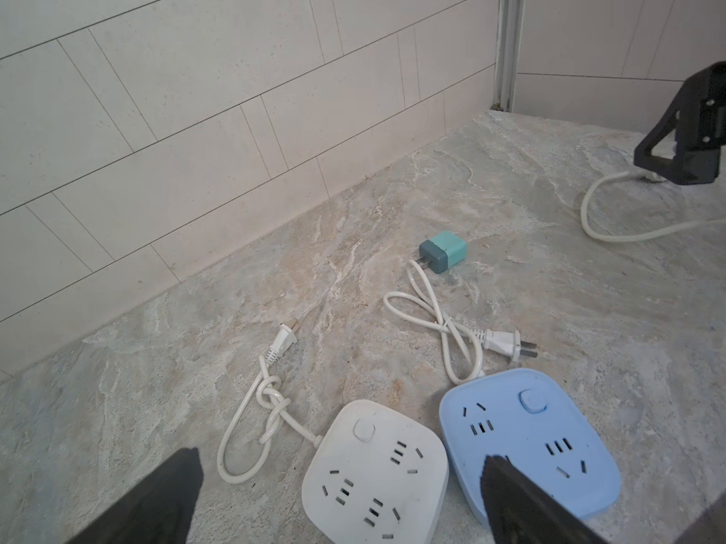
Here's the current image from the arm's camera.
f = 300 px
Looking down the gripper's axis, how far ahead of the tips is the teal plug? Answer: 29.5 centimetres
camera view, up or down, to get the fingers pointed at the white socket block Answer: down
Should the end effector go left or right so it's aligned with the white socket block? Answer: right
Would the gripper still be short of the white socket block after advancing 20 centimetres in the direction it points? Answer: no
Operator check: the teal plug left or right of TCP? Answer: right
